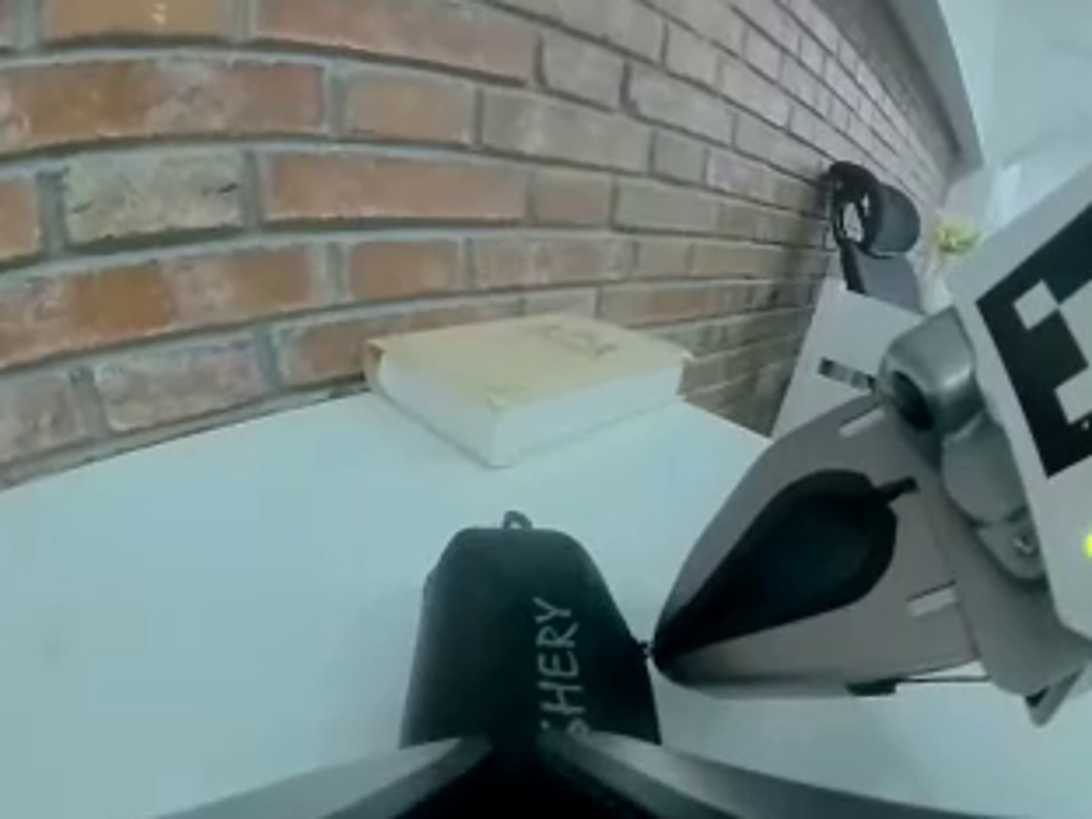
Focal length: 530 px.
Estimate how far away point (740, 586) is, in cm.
17.5
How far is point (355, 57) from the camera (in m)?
0.291
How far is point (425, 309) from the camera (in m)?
0.424
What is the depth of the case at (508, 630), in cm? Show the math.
Real size ≈ 6.2 cm
Opposite edges: (418, 630), (628, 630)
Size in the image = 628 - 418 = 210 px
Distance = focal length * real size / size in the image = 530 * 6.2 / 210 = 15.6 cm
